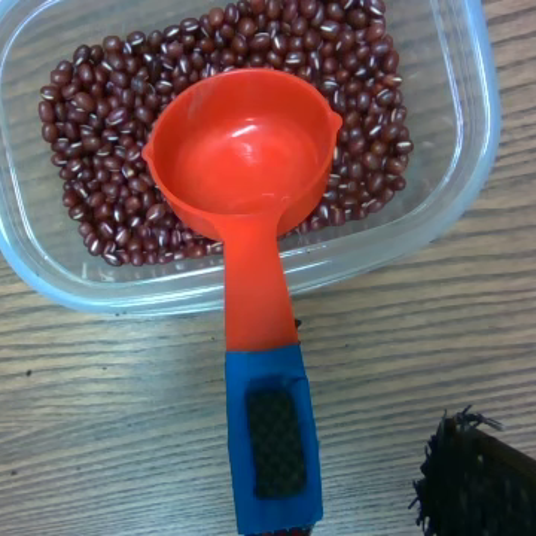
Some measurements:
<question>Left or right: where is the red scoop at pixel (243, 164) relative to the jaws?
(1) right
(2) left</question>
<answer>1</answer>
<question>Looking through the gripper camera, what's the vertical distance between the gripper's aim line and the red scoop at pixel (243, 164)?
(1) up 3.1 cm
(2) down 3.1 cm</question>
<answer>1</answer>
<question>how far do the fingers have to go forward to get to the red scoop at pixel (243, 164)
(1) 16.1 cm
(2) 10.5 cm</question>
<answer>2</answer>
